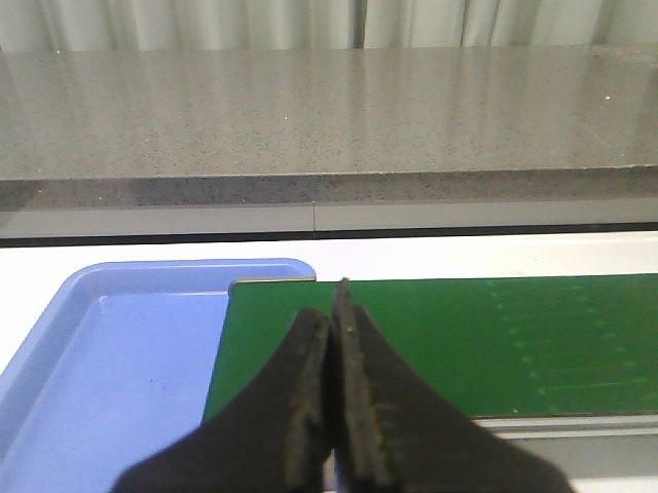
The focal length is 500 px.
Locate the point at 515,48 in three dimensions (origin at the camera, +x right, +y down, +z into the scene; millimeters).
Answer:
(405, -382, 1109)

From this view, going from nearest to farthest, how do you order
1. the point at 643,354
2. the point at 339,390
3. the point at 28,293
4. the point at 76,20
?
the point at 339,390
the point at 643,354
the point at 28,293
the point at 76,20

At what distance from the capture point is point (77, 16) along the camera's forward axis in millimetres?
1081

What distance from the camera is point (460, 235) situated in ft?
2.12

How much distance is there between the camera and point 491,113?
0.76 meters

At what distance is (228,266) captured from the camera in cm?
54.5

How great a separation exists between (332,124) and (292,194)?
17.1 cm

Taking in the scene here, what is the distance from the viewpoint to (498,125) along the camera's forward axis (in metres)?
0.71

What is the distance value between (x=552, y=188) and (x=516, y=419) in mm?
346

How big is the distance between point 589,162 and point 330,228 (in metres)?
0.32

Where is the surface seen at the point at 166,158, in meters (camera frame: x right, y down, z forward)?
(-0.205, -0.081, 0.632)

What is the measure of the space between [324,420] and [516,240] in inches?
23.36

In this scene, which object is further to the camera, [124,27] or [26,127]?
[124,27]

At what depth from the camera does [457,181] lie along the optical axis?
598 mm

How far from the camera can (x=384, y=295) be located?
44.4cm

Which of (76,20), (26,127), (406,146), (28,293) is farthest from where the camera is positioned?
(76,20)

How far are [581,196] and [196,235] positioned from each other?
47.5 cm

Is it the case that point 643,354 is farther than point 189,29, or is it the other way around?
point 189,29

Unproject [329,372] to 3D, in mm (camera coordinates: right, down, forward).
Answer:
(0, 29, 99)

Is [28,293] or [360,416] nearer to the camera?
[360,416]

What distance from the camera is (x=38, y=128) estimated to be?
28.45 inches

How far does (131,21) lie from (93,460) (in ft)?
3.23

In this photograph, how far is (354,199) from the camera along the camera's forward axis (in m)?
0.61
